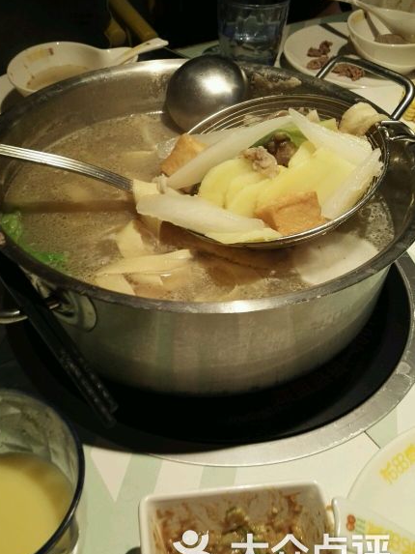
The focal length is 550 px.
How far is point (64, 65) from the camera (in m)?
0.594
